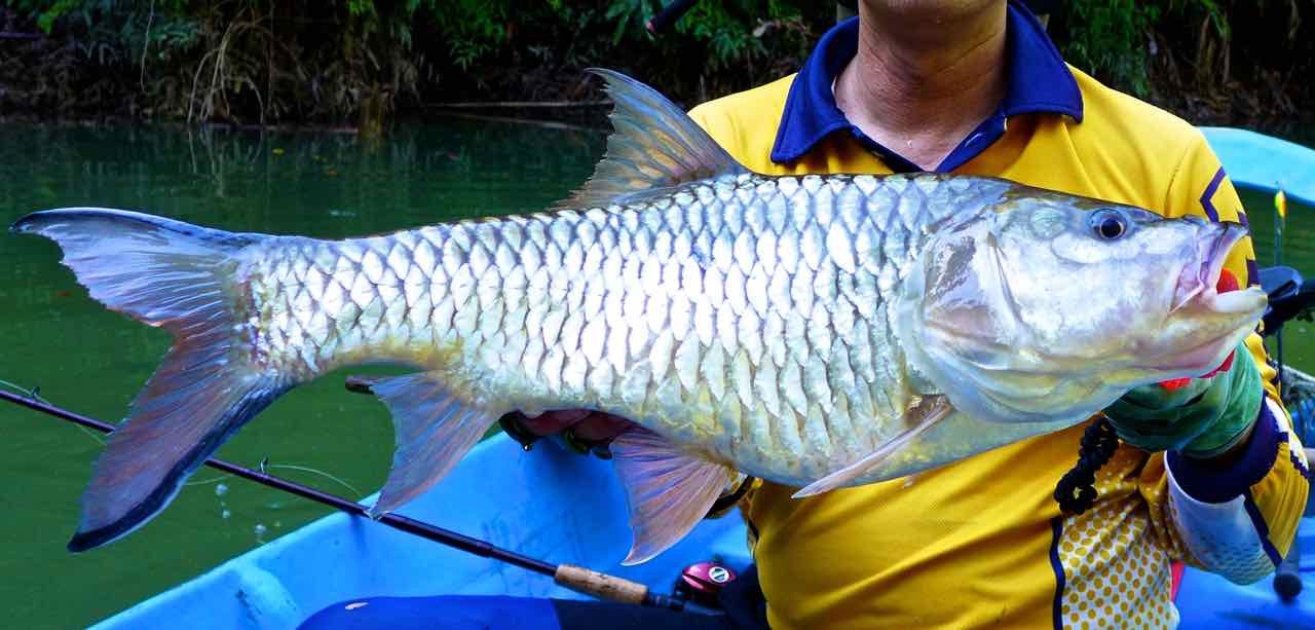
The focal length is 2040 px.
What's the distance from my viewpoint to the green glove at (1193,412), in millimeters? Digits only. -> 1306
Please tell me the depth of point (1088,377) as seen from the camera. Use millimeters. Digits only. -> 1212
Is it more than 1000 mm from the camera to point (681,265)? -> yes
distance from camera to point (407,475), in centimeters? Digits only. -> 134.3
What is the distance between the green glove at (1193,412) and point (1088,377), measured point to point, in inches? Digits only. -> 5.1
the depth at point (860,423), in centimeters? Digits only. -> 125.9
